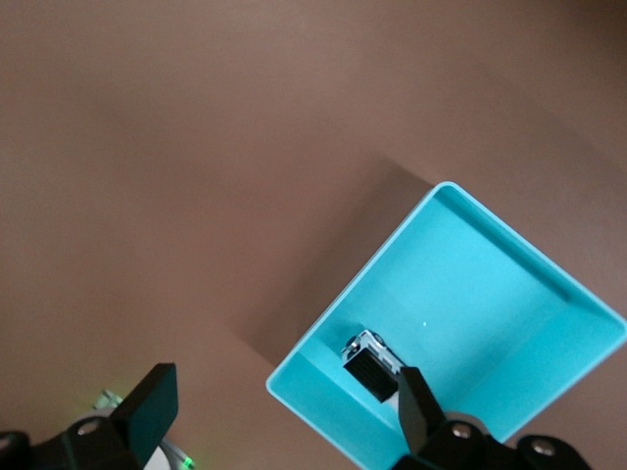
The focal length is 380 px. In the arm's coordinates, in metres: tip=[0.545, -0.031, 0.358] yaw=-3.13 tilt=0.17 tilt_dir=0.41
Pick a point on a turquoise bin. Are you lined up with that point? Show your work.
Turquoise bin: pixel (471, 305)
Going straight down, the gripper lands at: (346, 233)
Error right in the image ~ 0.167 m
Error up in the image ~ -0.094 m
Image right, in the arm's axes = (cos(yaw), sin(yaw)) = (cos(-3.13), sin(-3.13)) = (-1.000, -0.012)
Image up, in the arm's axes = (-sin(yaw), cos(yaw)) = (0.012, -1.000)
Move = error right * image right + error up * image up = 0.167 * (-1.000, -0.012) + (-0.094) * (0.012, -1.000) = (-0.168, 0.092) m
New position = tip + move = (0.545, -0.031) + (-0.168, 0.092) = (0.377, 0.061) m
Length of the move = sqrt((-0.168)**2 + 0.092**2) = 0.192 m
Lined up (within 0.02 m)? 0.192 >= 0.02, so no
